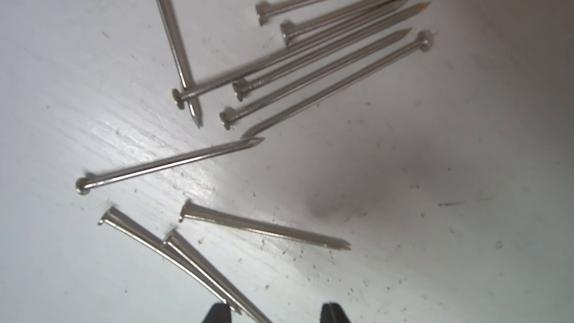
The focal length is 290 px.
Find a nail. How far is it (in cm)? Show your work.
Pixel: (194, 211)
Endpoints: (181, 210), (344, 240)
Size in the image = √((344 - 181)² + (240 - 210)²) = 166 px
Actual size ≈ 7.1 cm
Distance from the camera = focal length × actual size / size in the image = 290 × 7.1 / 166 = 12.4 cm
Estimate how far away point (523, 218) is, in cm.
12.6
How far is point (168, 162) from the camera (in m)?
0.114
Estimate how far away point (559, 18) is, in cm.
10.4
